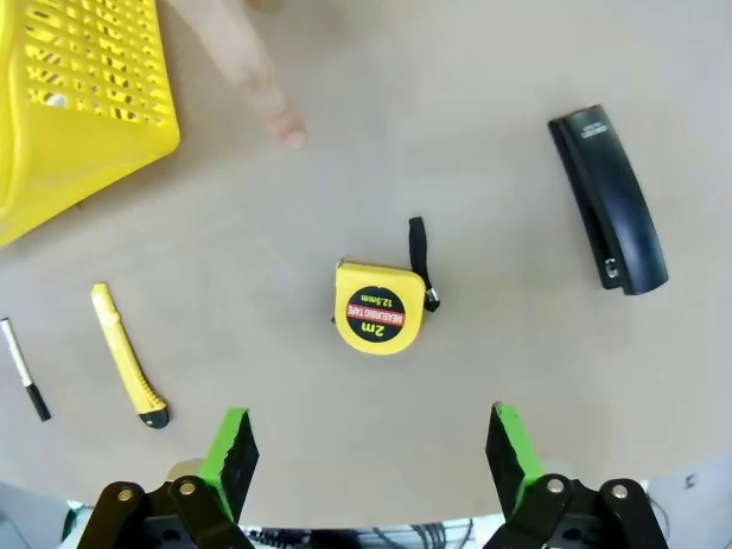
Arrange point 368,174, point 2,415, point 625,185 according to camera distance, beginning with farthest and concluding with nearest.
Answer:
point 2,415
point 368,174
point 625,185

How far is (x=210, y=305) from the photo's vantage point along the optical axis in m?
0.352

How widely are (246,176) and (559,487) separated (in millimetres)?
294

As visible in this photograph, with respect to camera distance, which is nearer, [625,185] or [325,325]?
[625,185]

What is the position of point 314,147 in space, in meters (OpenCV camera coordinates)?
(-0.035, -0.089, 0.293)

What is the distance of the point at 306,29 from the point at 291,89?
0.046 metres

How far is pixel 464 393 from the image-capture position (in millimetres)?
309

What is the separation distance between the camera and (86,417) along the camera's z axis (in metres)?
0.424

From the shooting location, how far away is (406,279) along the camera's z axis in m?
0.260

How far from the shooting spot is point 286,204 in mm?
311

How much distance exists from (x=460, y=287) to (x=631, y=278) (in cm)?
11.4

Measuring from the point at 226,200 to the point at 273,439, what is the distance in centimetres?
21.8

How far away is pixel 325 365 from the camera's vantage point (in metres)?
0.337

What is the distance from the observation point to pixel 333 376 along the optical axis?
13.30 inches

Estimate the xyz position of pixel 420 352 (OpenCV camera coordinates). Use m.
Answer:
(0.040, 0.057, 0.311)

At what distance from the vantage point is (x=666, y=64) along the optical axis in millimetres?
209

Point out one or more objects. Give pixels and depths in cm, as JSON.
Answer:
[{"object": "tape measure", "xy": [376, 305], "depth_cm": 26.6}]

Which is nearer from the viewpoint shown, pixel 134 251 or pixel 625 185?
pixel 625 185
